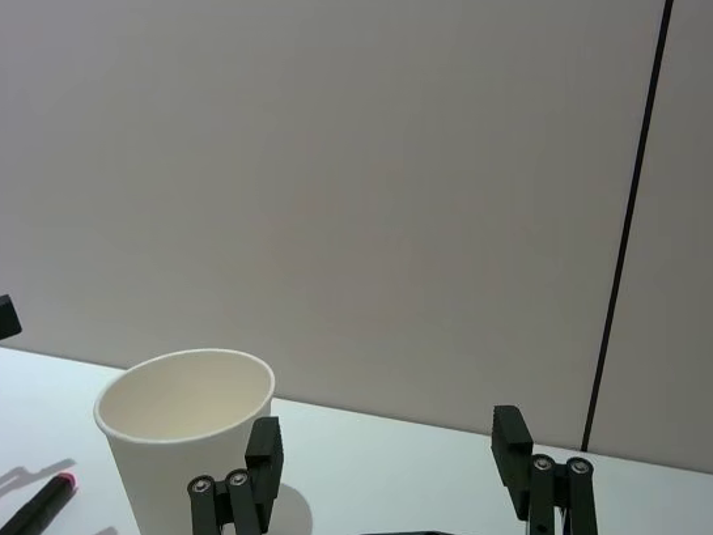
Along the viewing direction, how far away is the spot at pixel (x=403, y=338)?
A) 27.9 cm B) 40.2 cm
B
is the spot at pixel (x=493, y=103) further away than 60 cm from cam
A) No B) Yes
A
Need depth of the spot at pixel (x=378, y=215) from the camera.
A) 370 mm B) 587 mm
A
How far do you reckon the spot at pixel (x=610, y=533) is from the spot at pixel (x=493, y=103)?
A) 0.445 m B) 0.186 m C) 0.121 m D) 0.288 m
D
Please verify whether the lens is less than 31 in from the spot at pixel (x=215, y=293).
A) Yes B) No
A
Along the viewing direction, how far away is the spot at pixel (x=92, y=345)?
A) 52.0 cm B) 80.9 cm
A
